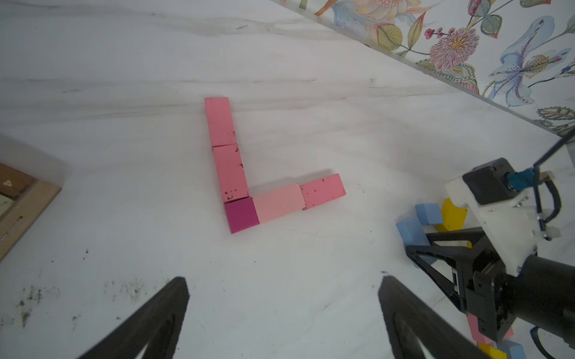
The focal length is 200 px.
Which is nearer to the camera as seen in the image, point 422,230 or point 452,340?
point 452,340

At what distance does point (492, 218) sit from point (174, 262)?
0.302 metres

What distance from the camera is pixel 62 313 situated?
0.540 feet

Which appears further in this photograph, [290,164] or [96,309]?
[290,164]

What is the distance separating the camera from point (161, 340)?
8.0cm

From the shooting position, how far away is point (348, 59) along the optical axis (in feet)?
1.181

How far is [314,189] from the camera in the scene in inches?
9.84

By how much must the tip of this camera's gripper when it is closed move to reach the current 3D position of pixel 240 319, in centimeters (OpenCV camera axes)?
(-4.4, 8.4, 10.5)

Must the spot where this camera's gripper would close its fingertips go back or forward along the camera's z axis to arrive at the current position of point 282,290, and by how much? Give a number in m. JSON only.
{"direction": "forward", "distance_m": 0.124}

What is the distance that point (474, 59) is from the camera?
0.444m

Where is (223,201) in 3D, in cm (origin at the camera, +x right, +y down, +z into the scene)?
(-6.5, 2.6, 21.3)

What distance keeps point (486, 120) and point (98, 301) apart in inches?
27.18

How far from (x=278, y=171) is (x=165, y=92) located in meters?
0.163

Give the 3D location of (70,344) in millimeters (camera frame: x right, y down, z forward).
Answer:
(-172, 127, 161)

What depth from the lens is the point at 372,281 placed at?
253 mm

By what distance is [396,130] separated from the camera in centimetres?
34.5

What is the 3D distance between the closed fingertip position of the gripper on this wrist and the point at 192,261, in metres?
0.145

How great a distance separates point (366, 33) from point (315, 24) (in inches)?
5.09

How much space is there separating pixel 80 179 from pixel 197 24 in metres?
0.235

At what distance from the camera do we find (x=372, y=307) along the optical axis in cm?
24.4

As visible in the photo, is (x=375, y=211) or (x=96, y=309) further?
(x=375, y=211)

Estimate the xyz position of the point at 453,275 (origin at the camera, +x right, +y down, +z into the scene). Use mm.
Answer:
(179, 100, 214)

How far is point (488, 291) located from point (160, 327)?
0.259 m

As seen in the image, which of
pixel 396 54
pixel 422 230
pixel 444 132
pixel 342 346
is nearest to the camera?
pixel 342 346

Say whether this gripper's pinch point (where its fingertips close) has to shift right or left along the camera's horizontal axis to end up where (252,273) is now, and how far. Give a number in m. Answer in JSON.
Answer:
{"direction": "left", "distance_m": 0.035}

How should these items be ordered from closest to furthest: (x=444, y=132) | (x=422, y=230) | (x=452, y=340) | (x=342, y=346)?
(x=452, y=340)
(x=342, y=346)
(x=422, y=230)
(x=444, y=132)

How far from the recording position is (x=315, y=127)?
29.5 centimetres
